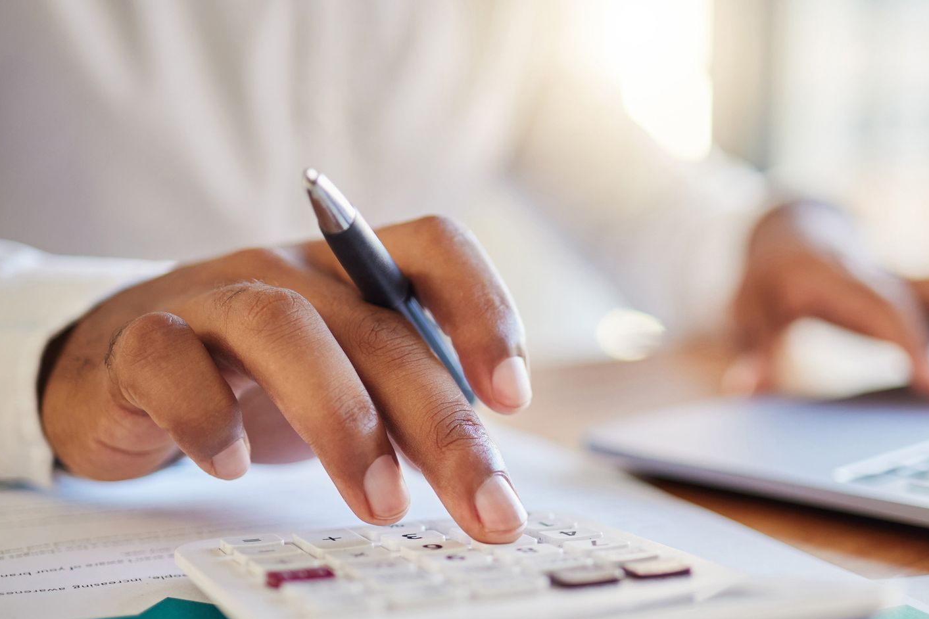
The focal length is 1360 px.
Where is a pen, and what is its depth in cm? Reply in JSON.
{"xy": [374, 269], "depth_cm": 41.3}
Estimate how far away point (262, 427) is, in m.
0.461
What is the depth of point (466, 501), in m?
0.358
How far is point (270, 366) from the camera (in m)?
0.379
